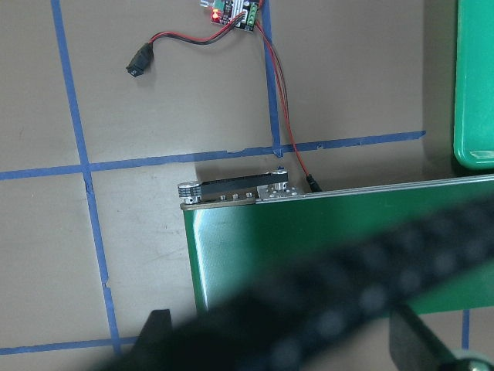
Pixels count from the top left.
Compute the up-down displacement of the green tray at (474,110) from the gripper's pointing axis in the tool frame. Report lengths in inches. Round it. 5 inches up.
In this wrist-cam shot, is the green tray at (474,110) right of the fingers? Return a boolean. True
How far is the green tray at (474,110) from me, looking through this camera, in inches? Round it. 17 inches.
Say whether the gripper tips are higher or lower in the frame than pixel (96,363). Higher.
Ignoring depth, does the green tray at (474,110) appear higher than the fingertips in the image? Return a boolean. True.
